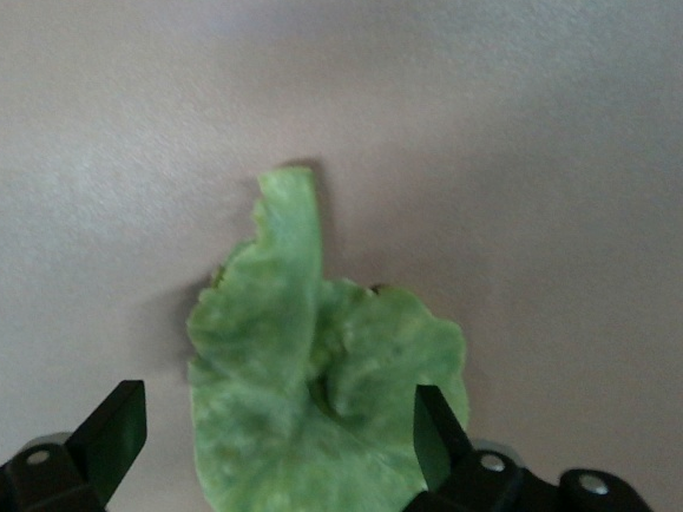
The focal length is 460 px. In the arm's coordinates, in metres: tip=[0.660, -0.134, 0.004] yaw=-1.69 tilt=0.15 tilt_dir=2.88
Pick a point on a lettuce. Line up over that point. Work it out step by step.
Lettuce: at (312, 376)
Going straight down, the gripper lands at: (280, 406)
Error right in the picture ~ 0.012 m
Error up in the picture ~ 0.009 m
Picture right, in the arm's axes = (cos(yaw), sin(yaw)) = (cos(-1.69), sin(-1.69)) = (-0.119, -0.993)
Picture up, in the arm's axes = (-sin(yaw), cos(yaw)) = (0.993, -0.119)
Move = error right * picture right + error up * picture up = 0.012 * (-0.119, -0.993) + 0.009 * (0.993, -0.119) = (0.008, -0.013) m
Target = tip + move = (0.660, -0.134) + (0.008, -0.013) = (0.668, -0.147) m
Length of the move = sqrt(0.008**2 + (-0.013)**2) = 0.015 m
Already lined up (within 0.02 m)? 0.015 < 0.02, so yes
